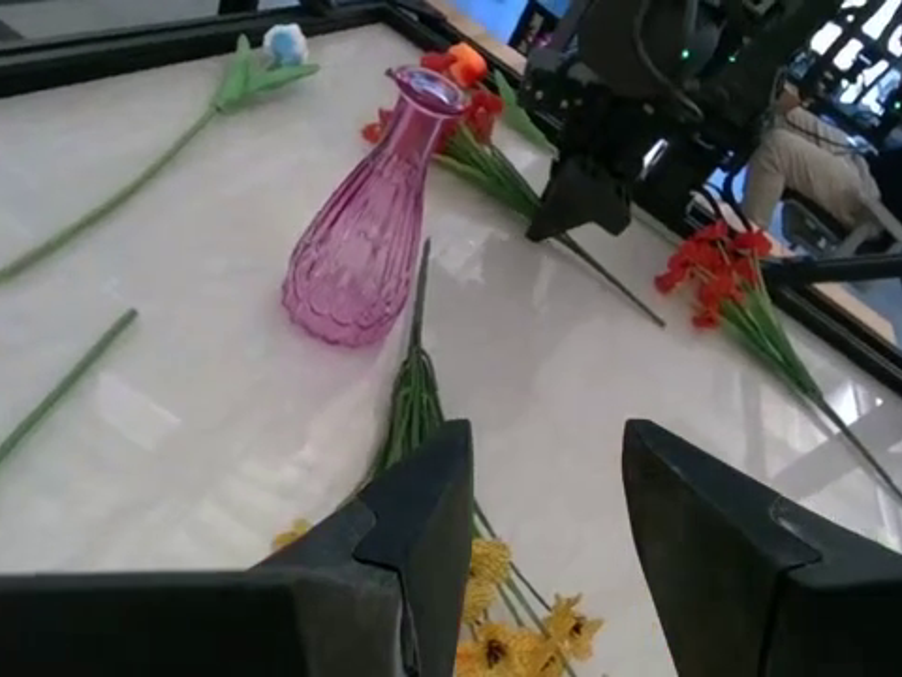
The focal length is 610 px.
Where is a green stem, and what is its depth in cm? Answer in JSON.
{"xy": [0, 452], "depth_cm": 22.6}
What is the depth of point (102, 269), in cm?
29.8
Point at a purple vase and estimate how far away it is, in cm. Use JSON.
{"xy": [346, 288], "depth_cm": 31.1}
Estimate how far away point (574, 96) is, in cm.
42.5
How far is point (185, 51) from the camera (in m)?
0.44
